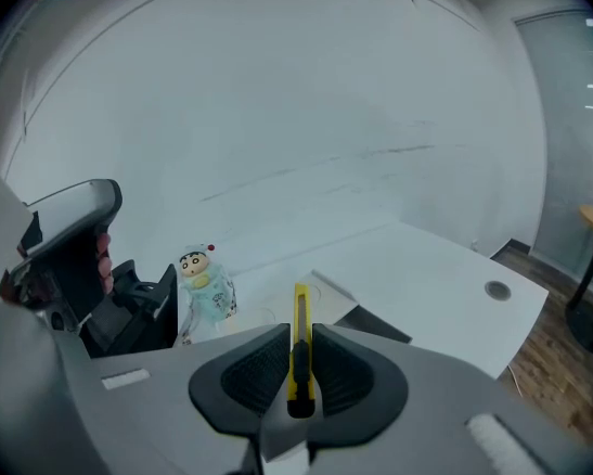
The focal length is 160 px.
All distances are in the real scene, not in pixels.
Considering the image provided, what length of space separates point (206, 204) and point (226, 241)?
0.150m

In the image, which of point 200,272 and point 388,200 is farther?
point 388,200

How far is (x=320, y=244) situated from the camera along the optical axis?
63.7 centimetres

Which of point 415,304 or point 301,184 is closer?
point 415,304

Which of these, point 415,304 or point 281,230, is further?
point 281,230

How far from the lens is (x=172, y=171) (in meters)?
0.473

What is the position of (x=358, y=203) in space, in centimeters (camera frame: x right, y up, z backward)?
(23.5, 13.2, -59.9)

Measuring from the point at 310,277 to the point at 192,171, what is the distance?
20.02 inches

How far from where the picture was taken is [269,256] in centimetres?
62.6

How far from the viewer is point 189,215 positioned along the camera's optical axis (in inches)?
20.97

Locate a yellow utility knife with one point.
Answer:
(300, 316)

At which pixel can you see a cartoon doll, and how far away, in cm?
(205, 286), 30.2 cm

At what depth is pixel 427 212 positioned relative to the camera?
649 mm

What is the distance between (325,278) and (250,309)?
161mm

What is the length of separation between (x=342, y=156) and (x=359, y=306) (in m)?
0.492

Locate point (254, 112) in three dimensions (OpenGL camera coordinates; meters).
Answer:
(-0.136, 0.400, -0.449)

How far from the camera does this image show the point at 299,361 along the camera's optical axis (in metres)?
0.086

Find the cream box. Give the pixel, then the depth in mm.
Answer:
[332, 293], 287 mm

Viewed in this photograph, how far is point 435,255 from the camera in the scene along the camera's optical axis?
38.5cm

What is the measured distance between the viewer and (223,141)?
468mm
